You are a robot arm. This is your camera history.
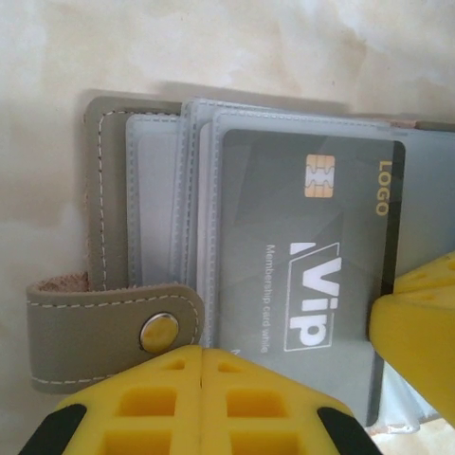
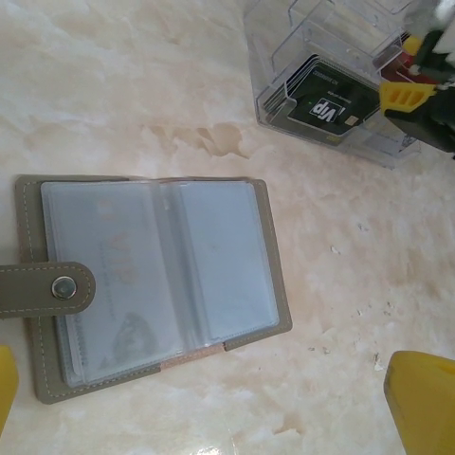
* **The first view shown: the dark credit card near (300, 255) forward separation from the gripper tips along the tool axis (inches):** 0.6
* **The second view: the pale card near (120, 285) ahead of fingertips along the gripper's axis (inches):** 3.3
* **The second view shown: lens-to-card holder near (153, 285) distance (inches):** 7.6
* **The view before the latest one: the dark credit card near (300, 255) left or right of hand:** right
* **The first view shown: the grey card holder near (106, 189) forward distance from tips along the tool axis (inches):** 0.7
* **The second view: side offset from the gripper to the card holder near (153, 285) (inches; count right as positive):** -1.0
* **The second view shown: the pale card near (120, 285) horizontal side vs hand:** left
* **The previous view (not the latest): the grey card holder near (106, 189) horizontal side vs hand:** left
